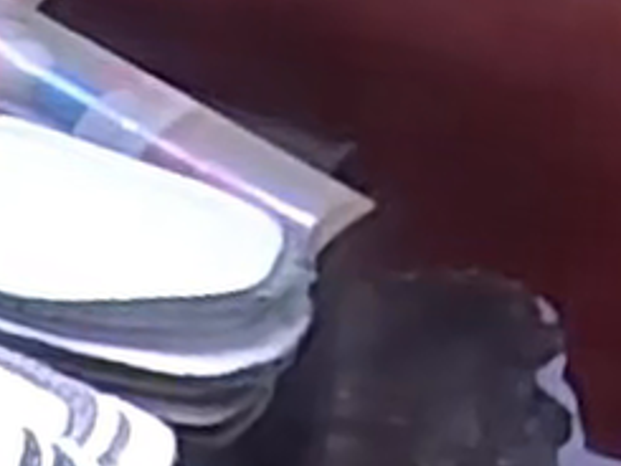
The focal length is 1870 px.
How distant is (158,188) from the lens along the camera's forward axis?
0.59 meters

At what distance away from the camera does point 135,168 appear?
0.60m

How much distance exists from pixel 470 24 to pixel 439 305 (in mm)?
155

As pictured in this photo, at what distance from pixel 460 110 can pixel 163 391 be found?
0.996ft

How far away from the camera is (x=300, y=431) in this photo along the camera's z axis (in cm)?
77.7

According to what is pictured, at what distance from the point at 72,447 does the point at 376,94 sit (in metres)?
0.36

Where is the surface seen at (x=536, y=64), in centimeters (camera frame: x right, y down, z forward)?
(9.4, -7.1, 79.5)

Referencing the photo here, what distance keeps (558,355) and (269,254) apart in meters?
0.34

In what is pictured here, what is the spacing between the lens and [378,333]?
91.1 cm

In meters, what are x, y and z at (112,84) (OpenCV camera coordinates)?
(-0.070, -0.053, 0.662)

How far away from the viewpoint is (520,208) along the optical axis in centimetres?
84.7

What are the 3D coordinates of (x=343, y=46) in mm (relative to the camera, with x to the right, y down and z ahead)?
(14, -82, 822)

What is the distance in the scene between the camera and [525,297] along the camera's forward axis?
87.2cm

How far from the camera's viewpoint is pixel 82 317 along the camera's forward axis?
56.8 centimetres

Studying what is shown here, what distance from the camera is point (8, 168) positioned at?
0.59 meters

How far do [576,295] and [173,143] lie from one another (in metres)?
0.28

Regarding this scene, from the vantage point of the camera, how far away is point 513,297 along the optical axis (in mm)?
874
